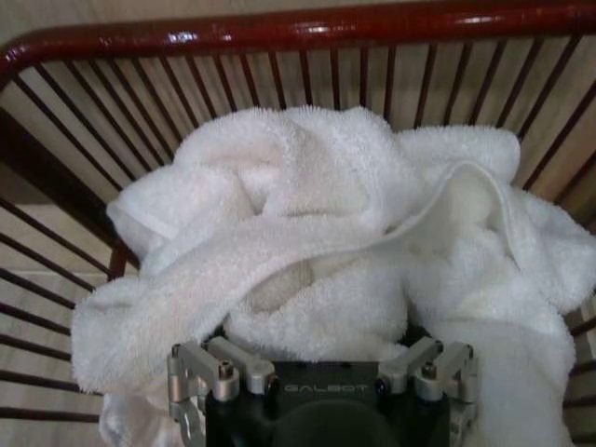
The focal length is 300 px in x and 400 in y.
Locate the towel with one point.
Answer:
(308, 223)

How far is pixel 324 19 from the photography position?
176 millimetres

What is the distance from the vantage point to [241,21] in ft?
0.601

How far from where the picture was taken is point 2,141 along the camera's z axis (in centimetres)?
25.9

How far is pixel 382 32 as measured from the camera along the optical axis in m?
0.174

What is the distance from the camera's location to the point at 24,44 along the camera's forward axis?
196 mm

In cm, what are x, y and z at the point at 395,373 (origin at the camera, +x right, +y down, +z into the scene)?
(4.0, 4.6, 12.7)

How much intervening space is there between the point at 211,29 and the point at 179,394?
15.9 cm

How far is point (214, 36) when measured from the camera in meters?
0.187

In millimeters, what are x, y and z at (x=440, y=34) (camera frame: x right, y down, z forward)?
(80, -84, 171)

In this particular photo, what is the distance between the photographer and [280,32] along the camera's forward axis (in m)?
0.182

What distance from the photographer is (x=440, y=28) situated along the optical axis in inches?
6.70
